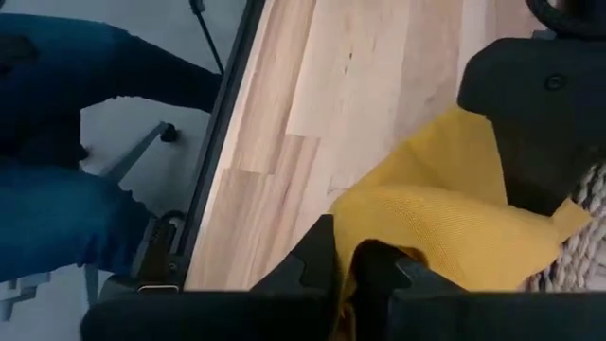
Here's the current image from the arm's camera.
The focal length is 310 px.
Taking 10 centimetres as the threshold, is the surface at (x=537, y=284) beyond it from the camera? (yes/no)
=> Yes.
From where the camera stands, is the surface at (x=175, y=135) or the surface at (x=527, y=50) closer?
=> The surface at (x=527, y=50).
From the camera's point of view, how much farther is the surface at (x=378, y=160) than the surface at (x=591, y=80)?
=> About 13.8 centimetres.
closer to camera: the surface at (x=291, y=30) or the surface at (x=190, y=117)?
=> The surface at (x=291, y=30).
